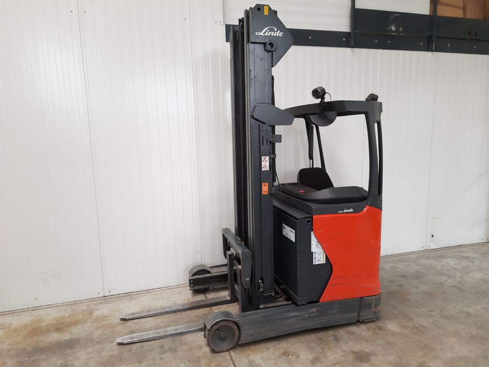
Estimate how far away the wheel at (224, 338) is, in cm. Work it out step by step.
Opposite edges: (205, 336), (239, 336)
Real size ≈ 29.7 cm
Apparent size = 239 - 205 = 34 px
Focal length ≈ 340 px
Distance from the camera = focal length · real size / apparent size = 340 · 29.7 / 34 = 297.0 cm
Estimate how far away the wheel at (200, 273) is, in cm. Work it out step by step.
Opposite edges: (199, 264), (199, 293)
Real size ≈ 34.0 cm
Apparent size = 293 - 264 = 29 px
Distance from the camera = focal length · real size / apparent size = 340 · 34.0 / 29 = 398.6 cm
